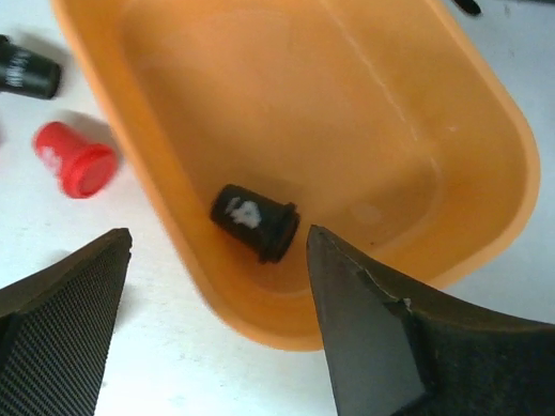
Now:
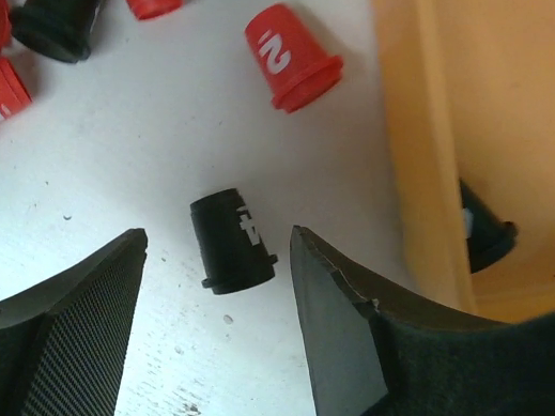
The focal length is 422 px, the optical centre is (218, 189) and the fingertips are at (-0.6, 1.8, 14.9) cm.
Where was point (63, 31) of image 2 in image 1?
out of view
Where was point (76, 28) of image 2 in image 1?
out of view
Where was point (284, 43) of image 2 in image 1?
[56, 150]
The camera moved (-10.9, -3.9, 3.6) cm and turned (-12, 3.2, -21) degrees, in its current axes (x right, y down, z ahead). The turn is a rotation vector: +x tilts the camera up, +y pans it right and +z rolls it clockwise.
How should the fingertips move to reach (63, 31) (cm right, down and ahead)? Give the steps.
In image 1: out of view, so can't triangulate
Estimated depth ≈ 17.3 cm
Right of the camera = (x − centre x) × depth / focal length = (63 − 218) × 17.3 / 422 = -6.4 cm
Down from the camera = (y − centre y) × depth / focal length = (31 − 189) × 17.3 / 422 = -6.5 cm
Offset = (right, down, depth) − fingertips = (-6.4, -6.5, 17.3) − (-0.6, 1.8, 14.9) = (-5.8, -8.3, 2.4) cm
Would closing now pinch that exact spot? no
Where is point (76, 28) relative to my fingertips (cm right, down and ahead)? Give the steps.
In image 1: out of view, so can't triangulate
Estimated depth ≈ 17.7 cm
Right of the camera = (x − centre x) × depth / focal length = (76 − 218) × 17.7 / 422 = -6.0 cm
Down from the camera = (y − centre y) × depth / focal length = (28 − 189) × 17.7 / 422 = -6.8 cm
Offset = (right, down, depth) − fingertips = (-6.0, -6.8, 17.7) − (-0.6, 1.8, 14.9) = (-5.4, -8.6, 2.8) cm
Would closing now pinch that exact spot? no
